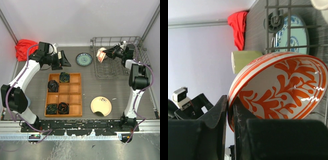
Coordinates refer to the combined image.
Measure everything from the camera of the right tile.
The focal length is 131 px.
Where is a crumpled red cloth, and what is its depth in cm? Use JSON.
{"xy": [238, 27], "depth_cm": 71.5}
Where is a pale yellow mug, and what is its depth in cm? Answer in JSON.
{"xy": [245, 60], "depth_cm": 45.5}
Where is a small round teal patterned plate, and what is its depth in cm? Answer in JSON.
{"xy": [298, 33], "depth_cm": 25.8}
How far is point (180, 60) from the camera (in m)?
0.883
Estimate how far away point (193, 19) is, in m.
0.759
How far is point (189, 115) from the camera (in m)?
0.487
